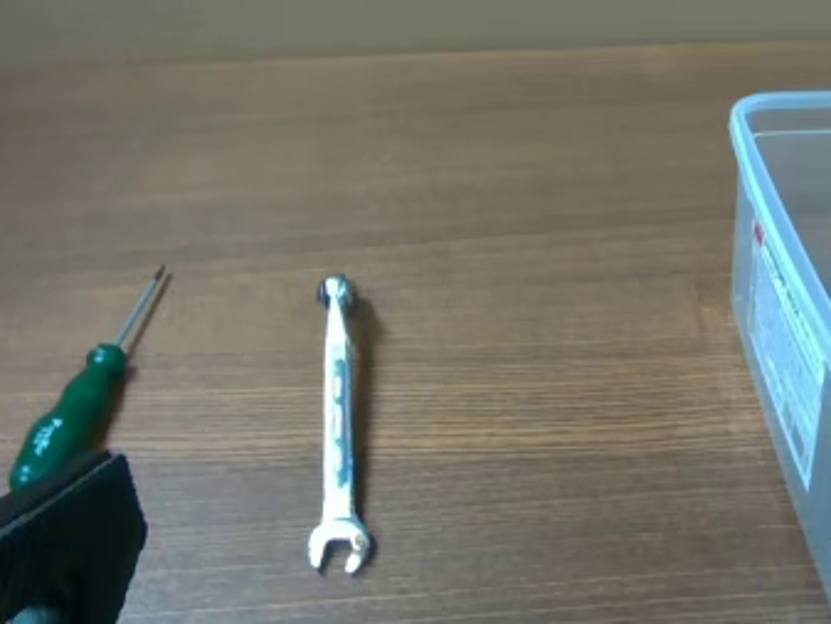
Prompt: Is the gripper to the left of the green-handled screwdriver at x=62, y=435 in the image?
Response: Nope.

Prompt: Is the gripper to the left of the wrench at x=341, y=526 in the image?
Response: Nope.

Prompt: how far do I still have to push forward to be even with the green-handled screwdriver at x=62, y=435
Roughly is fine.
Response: Around 16cm to go.

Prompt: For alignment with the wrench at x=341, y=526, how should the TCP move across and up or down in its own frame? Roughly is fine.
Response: The gripper should go 6cm left and 14cm down.

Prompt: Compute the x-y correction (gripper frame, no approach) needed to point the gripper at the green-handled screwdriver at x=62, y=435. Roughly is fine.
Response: You'd move 17cm left and 14cm down.

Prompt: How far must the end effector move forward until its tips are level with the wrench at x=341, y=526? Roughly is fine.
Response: Looks like 12cm.

